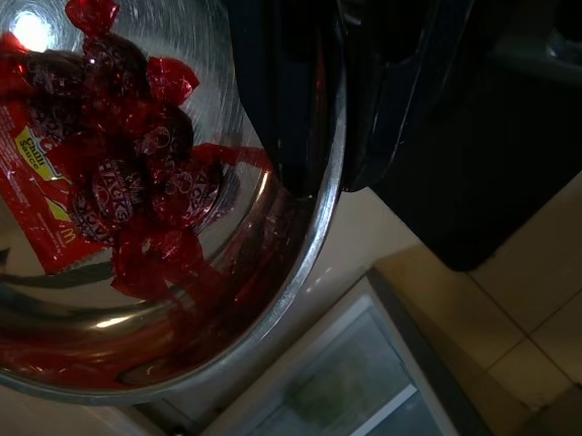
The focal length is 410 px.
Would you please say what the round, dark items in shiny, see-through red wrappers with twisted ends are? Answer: They appear to be individually wrapped candies.
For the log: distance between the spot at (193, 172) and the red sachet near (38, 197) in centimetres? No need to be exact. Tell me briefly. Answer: From the spot at (193, 172) to the red sachet near (38, 197) it is 6 cm.
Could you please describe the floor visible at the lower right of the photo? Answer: The floor there is covered in beige or tan tiles.
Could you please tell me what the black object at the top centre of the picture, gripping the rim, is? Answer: A black robotic gripper
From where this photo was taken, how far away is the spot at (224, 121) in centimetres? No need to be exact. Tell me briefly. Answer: Relative to the camera, the spot at (224, 121) sits at a depth of 14 cm.
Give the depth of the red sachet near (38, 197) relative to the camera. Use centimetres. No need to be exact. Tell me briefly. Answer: The red sachet near (38, 197) has a depth from the camera of 14 cm.
